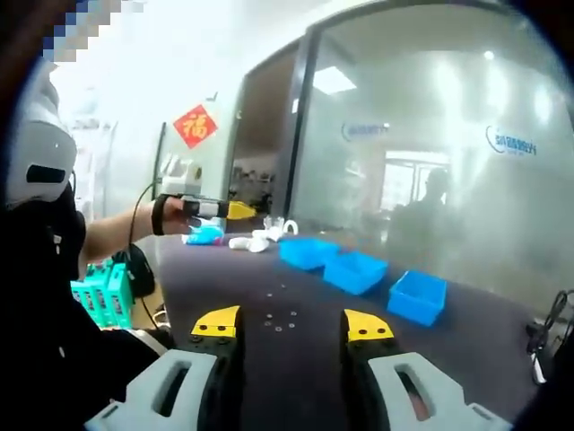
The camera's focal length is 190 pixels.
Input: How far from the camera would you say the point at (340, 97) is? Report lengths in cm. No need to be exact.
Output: About 79 centimetres.
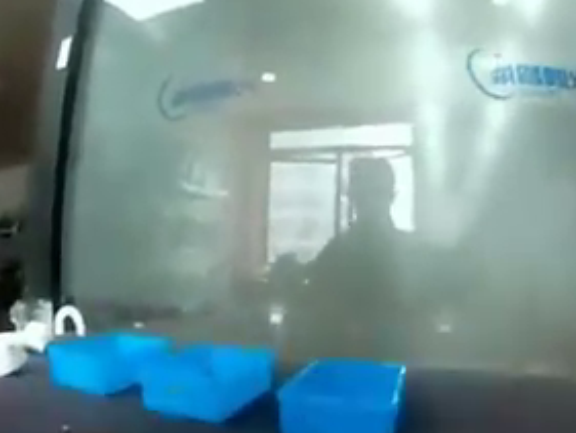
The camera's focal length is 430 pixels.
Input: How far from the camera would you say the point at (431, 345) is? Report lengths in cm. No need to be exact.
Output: About 70 centimetres.
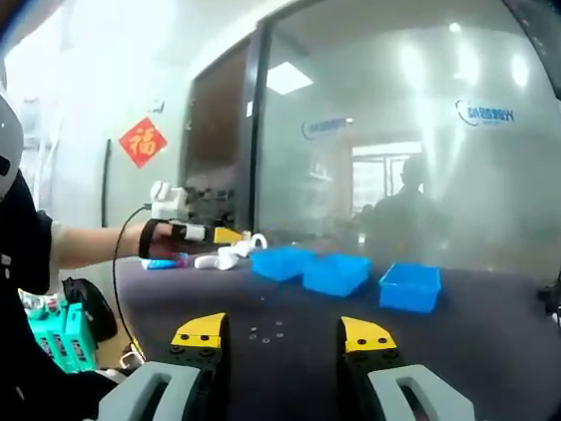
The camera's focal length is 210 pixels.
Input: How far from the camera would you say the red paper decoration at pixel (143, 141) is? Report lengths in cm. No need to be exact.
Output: About 144 centimetres.
